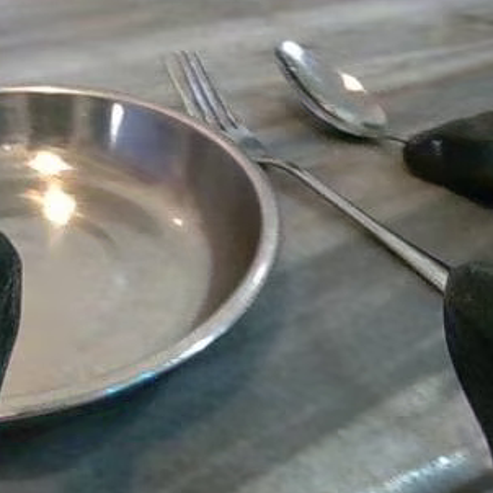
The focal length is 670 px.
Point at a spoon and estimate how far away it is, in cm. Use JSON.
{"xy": [335, 98], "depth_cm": 31.0}
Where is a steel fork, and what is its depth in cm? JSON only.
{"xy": [193, 85], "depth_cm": 34.5}
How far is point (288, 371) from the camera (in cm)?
18.9
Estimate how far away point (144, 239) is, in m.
0.224
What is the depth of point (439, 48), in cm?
41.9
